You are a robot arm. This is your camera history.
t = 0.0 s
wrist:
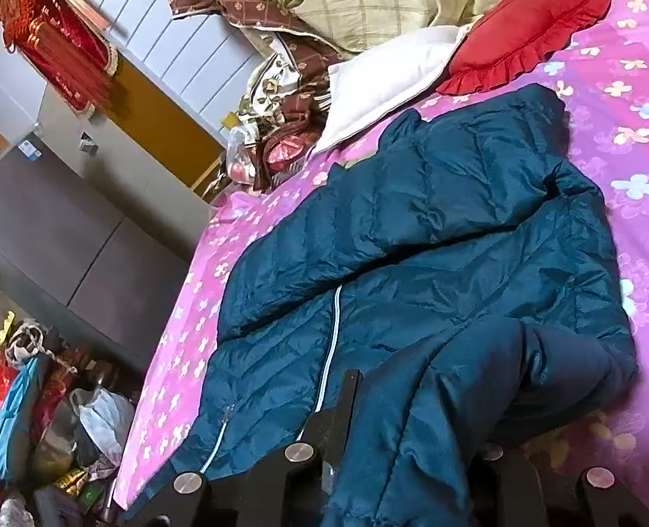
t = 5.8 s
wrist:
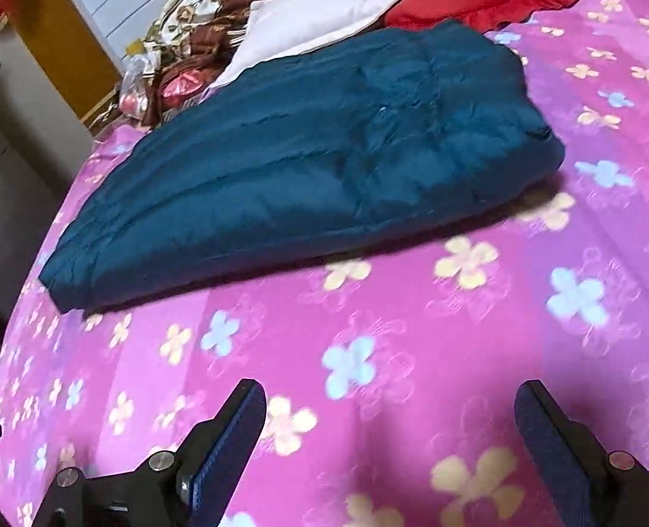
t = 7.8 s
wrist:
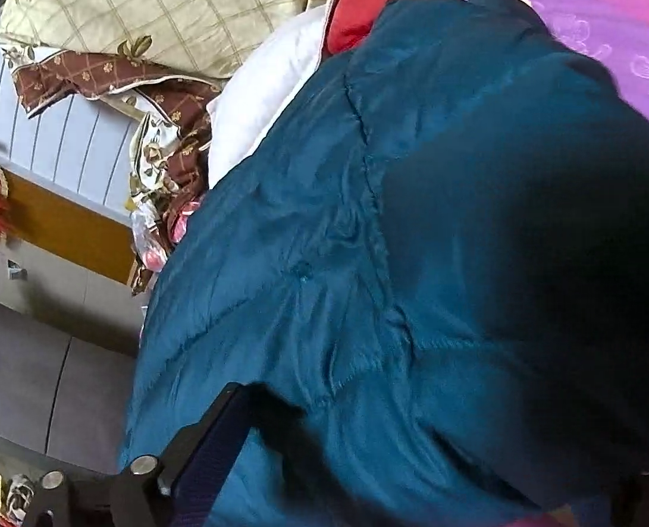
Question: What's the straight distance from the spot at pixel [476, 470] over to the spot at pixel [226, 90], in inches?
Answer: 31.7 inches

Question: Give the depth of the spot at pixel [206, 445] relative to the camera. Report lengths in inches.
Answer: 3.2 inches

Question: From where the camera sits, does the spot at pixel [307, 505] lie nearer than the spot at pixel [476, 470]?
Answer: No

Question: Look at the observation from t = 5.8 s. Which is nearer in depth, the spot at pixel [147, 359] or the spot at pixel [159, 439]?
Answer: The spot at pixel [159, 439]

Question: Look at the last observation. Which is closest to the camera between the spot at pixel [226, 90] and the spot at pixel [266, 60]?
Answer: The spot at pixel [266, 60]

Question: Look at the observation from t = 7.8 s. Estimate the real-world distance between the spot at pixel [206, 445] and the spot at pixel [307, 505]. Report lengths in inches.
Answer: 1.5 inches

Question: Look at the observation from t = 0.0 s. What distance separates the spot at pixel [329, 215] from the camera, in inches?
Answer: 16.5 inches

